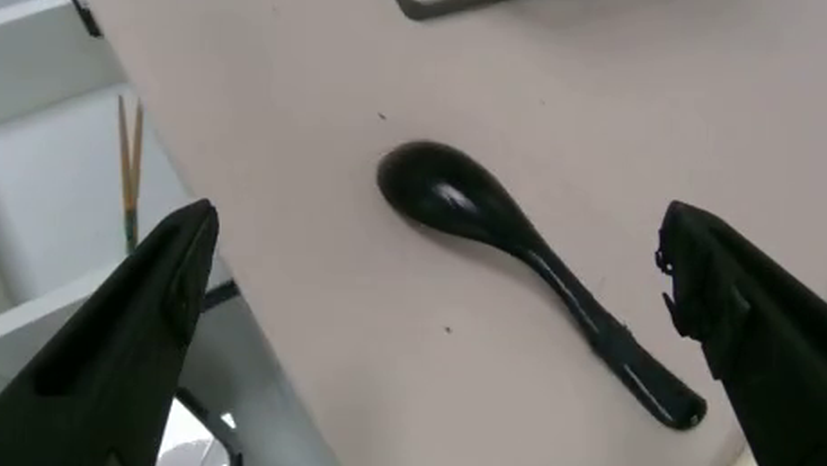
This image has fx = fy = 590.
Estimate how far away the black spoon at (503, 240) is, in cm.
24.3
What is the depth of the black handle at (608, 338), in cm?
23.7
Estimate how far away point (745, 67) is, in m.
0.324
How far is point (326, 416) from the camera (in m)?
0.220
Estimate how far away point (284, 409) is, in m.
0.937
